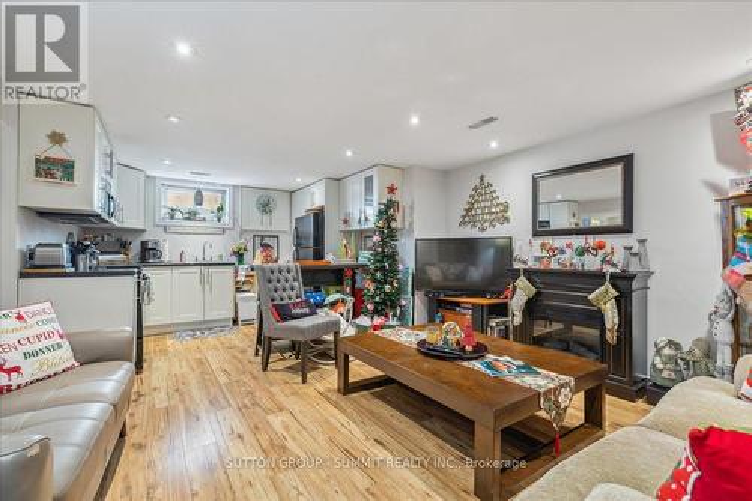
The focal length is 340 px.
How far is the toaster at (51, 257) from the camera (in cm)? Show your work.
Opposite edges: (29, 255), (69, 255)
True size: about 32.5 cm
Size in the image = 69 - 29 = 40 px
Depth = focal length * true size / size in the image = 340 * 32.5 / 40 = 276.2 cm
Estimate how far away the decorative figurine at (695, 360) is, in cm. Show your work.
Opposite edges: (697, 337), (697, 376)
True size: about 29.3 cm
Size in the image = 376 - 337 = 39 px
Depth = focal length * true size / size in the image = 340 * 29.3 / 39 = 255.4 cm
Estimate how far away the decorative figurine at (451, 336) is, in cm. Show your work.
Opposite edges: (451, 321), (451, 349)
True size: about 19.5 cm
Size in the image = 349 - 321 = 28 px
Depth = focal length * true size / size in the image = 340 * 19.5 / 28 = 236.8 cm
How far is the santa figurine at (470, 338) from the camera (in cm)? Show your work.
Opposite edges: (465, 322), (473, 350)
True size: about 20.1 cm
Size in the image = sqrt((473 - 465)^2 + (350 - 322)^2) = 29 px
Depth = focal length * true size / size in the image = 340 * 20.1 / 29 = 235.7 cm
